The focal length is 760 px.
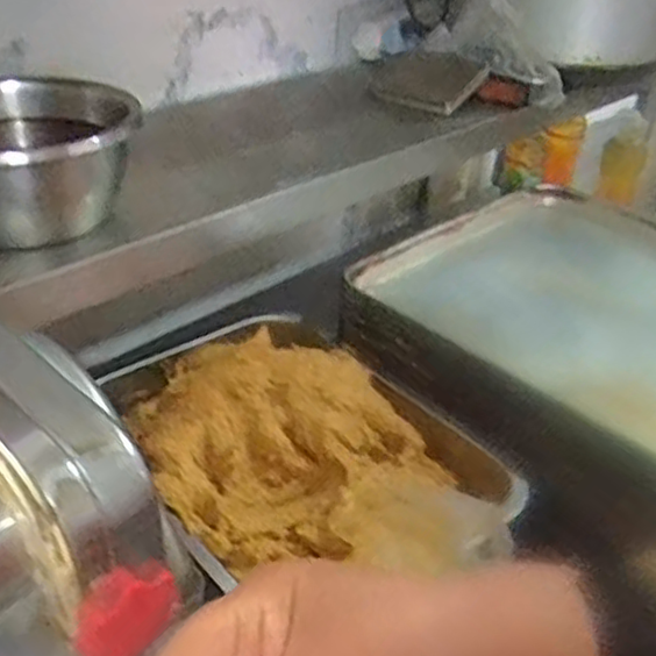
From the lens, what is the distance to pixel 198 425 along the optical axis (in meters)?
0.61

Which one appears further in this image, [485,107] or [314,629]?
[485,107]

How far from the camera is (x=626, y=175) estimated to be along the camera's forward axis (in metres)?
1.30

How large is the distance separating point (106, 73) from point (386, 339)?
16.54 inches

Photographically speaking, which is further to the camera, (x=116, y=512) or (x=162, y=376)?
(x=162, y=376)

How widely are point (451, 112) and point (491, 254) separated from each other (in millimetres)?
192

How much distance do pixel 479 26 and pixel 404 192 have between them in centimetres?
38.0

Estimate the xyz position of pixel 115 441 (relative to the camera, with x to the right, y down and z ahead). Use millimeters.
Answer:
(-94, 50, 337)

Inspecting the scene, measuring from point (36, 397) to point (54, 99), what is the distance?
0.40 metres

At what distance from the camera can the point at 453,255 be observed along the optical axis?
861 mm

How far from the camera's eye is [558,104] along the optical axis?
1.02 m

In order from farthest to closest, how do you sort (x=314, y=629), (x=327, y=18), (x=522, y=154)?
1. (x=522, y=154)
2. (x=327, y=18)
3. (x=314, y=629)

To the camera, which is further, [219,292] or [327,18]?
[219,292]

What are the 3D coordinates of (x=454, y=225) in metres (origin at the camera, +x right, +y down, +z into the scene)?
(0.148, -0.121, 0.901)

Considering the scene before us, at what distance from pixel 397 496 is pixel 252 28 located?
26.20 inches

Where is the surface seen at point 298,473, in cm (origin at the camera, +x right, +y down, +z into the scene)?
(-2.4, 12.0, 62.6)

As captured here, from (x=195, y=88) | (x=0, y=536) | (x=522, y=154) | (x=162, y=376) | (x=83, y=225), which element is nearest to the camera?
(x=0, y=536)

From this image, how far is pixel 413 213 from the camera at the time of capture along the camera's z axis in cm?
131.8

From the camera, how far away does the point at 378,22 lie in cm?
106.4

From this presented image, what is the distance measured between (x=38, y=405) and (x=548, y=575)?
0.23 meters

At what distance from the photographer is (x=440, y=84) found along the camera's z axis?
91.9 cm

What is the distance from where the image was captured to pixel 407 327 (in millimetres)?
723

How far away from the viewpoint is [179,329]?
1187 millimetres
